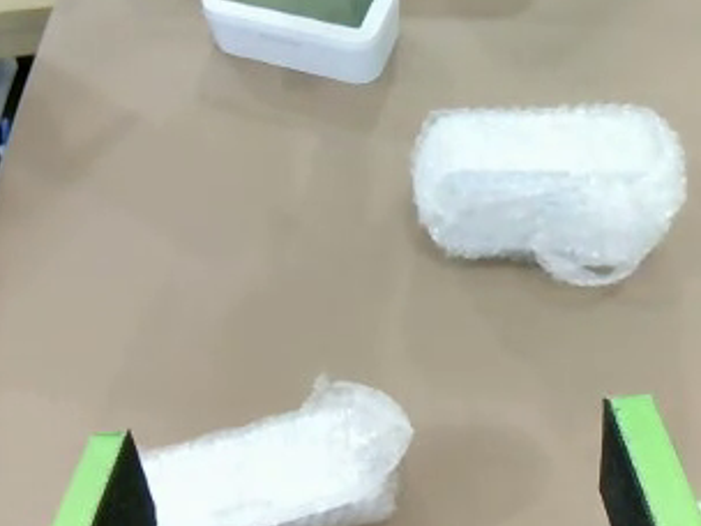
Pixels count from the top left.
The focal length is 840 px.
What's the camera's distance to pixel 582,125? (Unit: mm) Roughly is fine. Leave out the unit.
464
Estimate the true distance between pixel 699,44 and pixel 416,305. (Unit: mm) Roughly is fine. Leave out the unit.
301
i need the depth for pixel 402,349
(Unit: mm) Roughly is fine. Leave out the unit.
502
